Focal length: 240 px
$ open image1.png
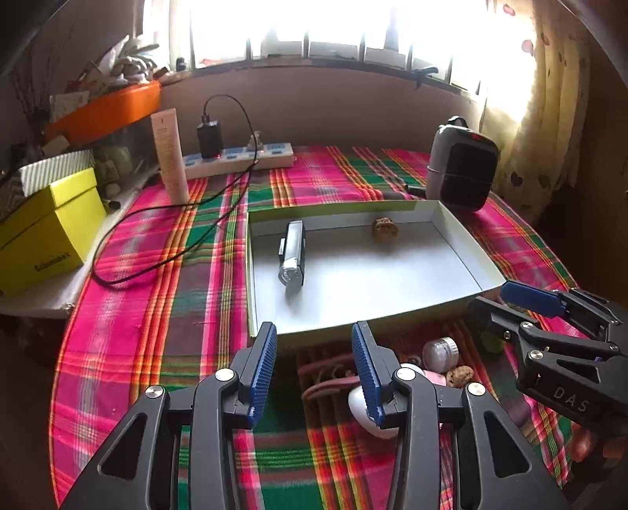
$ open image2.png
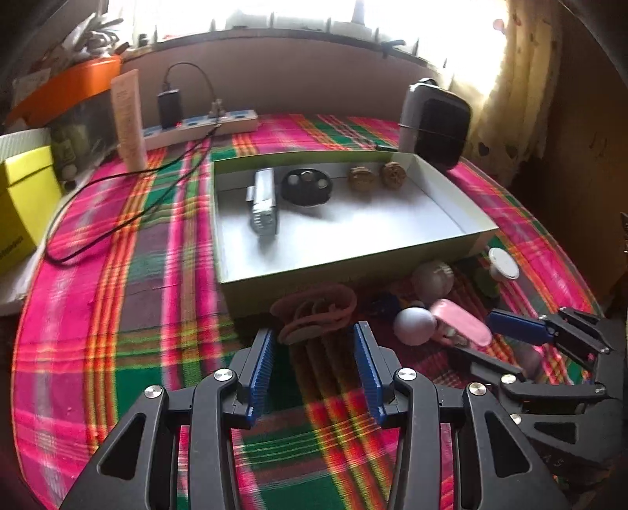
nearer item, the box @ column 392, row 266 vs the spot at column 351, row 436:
the spot at column 351, row 436
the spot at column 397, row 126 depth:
50.2 centimetres
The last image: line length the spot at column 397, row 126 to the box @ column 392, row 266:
51.6 centimetres
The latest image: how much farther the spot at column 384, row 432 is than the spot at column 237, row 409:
3.6 centimetres
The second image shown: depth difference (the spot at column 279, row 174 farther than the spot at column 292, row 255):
5.4 centimetres
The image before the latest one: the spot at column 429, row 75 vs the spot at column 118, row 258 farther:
the spot at column 429, row 75
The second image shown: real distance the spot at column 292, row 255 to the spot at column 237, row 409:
12.2 centimetres
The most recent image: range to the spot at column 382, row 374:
7.8 centimetres
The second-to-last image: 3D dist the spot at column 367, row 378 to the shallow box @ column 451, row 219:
25.1 centimetres
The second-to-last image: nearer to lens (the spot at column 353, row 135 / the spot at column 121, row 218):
the spot at column 121, row 218
